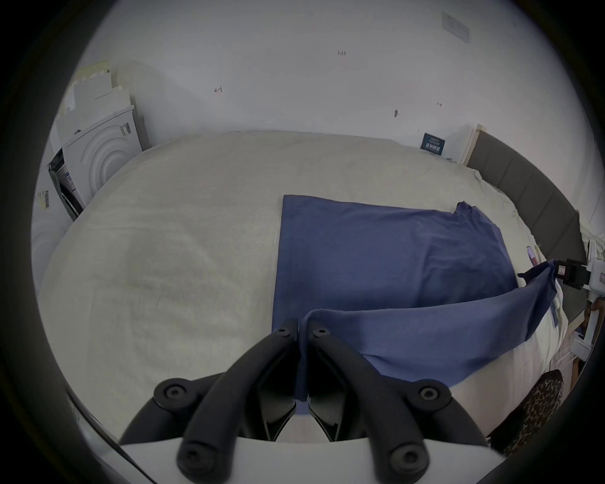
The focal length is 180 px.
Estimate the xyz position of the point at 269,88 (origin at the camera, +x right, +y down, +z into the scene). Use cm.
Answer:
(-17.3, -79.7, 68.7)

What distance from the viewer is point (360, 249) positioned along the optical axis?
0.904ft

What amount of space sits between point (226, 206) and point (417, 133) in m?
1.122

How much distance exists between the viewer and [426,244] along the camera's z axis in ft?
0.944

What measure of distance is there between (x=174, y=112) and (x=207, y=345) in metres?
1.276

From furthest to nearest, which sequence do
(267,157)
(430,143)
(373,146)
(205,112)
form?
(430,143) > (205,112) > (373,146) > (267,157)

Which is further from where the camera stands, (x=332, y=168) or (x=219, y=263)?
(x=332, y=168)

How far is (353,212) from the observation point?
1.087ft

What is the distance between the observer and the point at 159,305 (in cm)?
19.0

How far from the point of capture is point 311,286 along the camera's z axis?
229 mm

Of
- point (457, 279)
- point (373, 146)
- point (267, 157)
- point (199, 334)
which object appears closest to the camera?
point (199, 334)

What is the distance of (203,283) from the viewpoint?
22.2cm

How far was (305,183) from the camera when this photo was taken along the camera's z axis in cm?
39.7

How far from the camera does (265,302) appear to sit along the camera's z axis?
212 millimetres

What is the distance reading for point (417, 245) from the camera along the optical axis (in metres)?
0.284

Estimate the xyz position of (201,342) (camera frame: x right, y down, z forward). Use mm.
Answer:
(-121, 119, 169)

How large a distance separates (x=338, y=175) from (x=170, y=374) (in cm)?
51.4

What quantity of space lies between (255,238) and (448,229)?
417 mm

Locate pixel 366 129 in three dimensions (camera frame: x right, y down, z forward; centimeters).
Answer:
(35.7, -63.1, 83.0)

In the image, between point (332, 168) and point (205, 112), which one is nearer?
point (332, 168)

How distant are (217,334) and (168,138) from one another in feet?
4.305

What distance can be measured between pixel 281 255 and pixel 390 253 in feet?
0.583

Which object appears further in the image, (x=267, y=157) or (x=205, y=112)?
(x=205, y=112)
